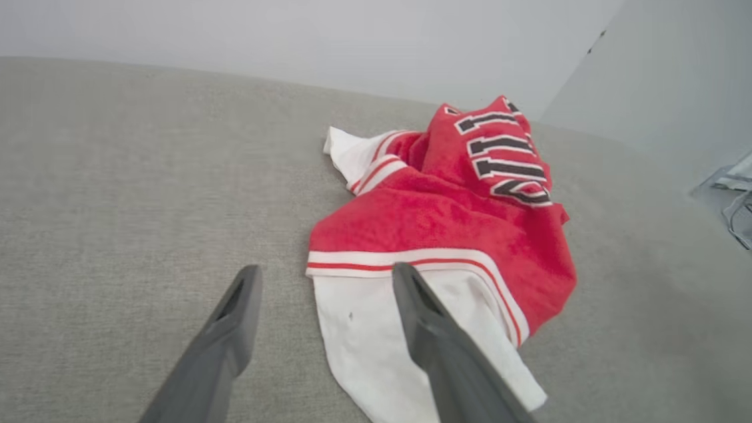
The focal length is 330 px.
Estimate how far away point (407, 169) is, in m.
0.213
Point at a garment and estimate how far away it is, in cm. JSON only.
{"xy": [453, 212], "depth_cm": 19.5}
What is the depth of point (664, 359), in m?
0.235
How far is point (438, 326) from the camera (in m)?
0.075
